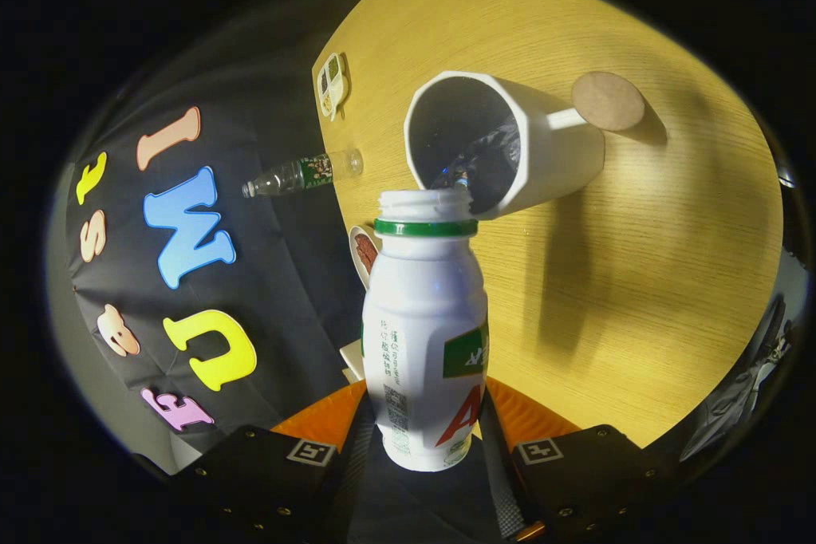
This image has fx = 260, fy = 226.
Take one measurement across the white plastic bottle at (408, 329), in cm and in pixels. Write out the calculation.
True span ~ 4.7 cm
Edges: (363, 329), (487, 329)
Span in pixels = 487 - 363 = 124 px
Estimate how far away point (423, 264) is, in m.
0.085
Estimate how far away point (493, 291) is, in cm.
27.5
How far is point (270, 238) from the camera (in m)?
0.654
